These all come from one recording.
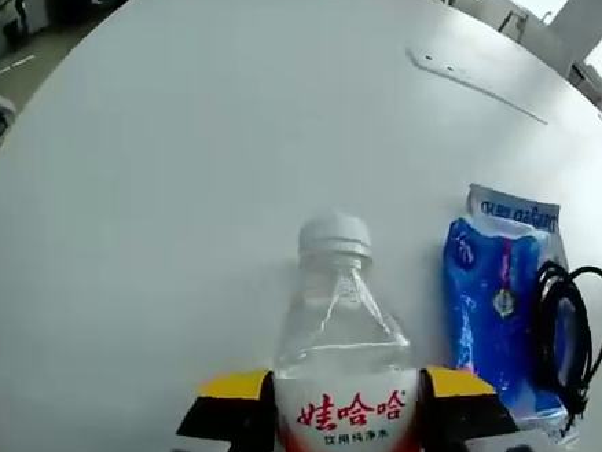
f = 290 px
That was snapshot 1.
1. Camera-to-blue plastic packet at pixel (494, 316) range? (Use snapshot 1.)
Approximately 138 millimetres.
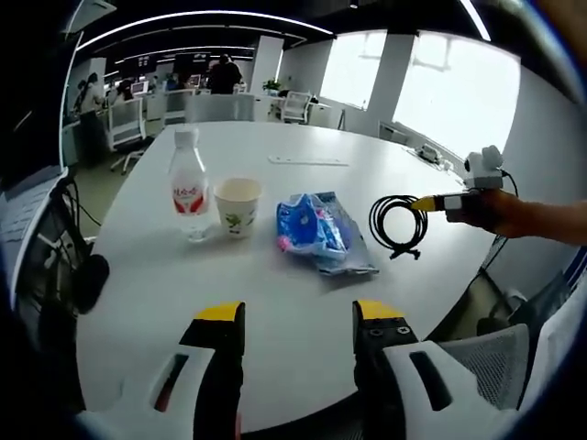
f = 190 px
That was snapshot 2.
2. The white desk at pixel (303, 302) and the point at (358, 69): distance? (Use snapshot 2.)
Approximately 4297 millimetres.
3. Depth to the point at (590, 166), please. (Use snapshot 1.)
Approximately 334 millimetres.
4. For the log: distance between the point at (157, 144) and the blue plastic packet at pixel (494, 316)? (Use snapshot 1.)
Approximately 241 millimetres.
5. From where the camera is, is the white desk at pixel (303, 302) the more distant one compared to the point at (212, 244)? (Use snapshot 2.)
No.
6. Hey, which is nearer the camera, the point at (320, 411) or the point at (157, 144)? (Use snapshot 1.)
The point at (320, 411).
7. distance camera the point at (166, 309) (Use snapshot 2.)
Approximately 183 millimetres.
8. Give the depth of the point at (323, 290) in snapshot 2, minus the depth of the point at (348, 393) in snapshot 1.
183 millimetres.
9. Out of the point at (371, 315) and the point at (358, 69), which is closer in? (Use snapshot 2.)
The point at (371, 315).
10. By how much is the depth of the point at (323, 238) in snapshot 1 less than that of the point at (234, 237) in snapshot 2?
189 millimetres.
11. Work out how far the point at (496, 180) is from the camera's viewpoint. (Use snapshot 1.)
Approximately 222 millimetres.
